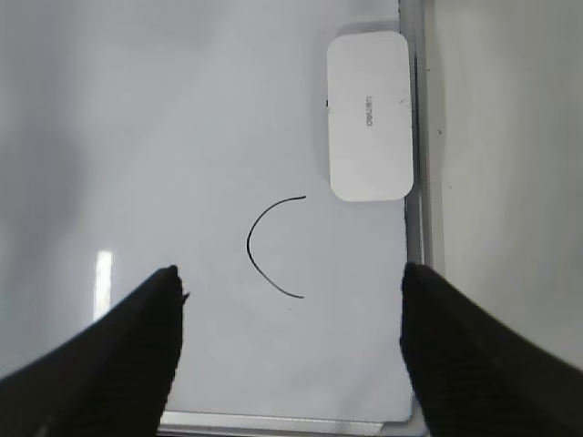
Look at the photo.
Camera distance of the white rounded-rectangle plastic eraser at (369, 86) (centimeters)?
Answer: about 33.3 cm
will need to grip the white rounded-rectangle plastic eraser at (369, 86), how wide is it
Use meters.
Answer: about 0.060 m
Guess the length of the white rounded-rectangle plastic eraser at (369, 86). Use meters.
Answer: about 0.127 m
